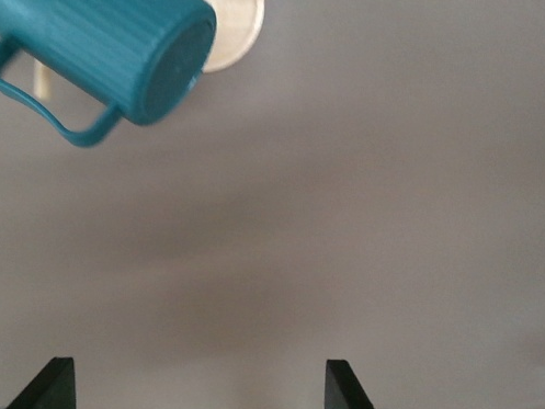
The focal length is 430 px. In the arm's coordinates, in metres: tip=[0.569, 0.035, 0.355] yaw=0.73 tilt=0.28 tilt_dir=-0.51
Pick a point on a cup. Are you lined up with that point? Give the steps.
Cup: at (80, 3)
Spot straight below the gripper: (191, 157)
Error right in the image ≈ -0.049 m
Error up in the image ≈ 0.138 m
Image right, in the arm's axes = (cos(yaw), sin(yaw)) = (cos(0.73), sin(0.73)) = (0.745, 0.667)
Image up, in the arm's axes = (-sin(yaw), cos(yaw)) = (-0.667, 0.745)
Move = error right × image right + error up × image up = -0.049 × (0.745, 0.667) + 0.138 × (-0.667, 0.745) = (-0.129, 0.070) m
New position = tip + move = (0.569, 0.035) + (-0.129, 0.070) = (0.440, 0.105) m
Distance to move = √((-0.129)² + 0.070²) = 0.147 m
Lined up (within 0.02 m)? 0.147 ≥ 0.02, so no
